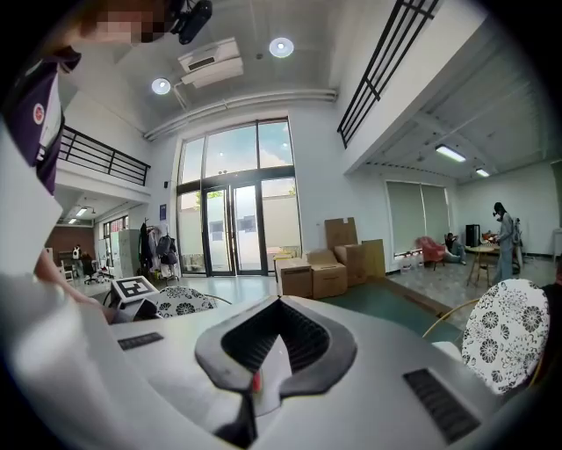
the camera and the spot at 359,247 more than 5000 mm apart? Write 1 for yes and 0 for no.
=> 0
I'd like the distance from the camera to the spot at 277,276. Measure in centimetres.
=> 237.0 cm
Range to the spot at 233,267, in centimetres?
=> 317.4 cm
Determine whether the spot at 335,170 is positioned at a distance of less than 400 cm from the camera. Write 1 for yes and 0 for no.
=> 1
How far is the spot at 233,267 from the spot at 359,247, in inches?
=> 112.0 in
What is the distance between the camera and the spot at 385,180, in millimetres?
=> 2745 mm
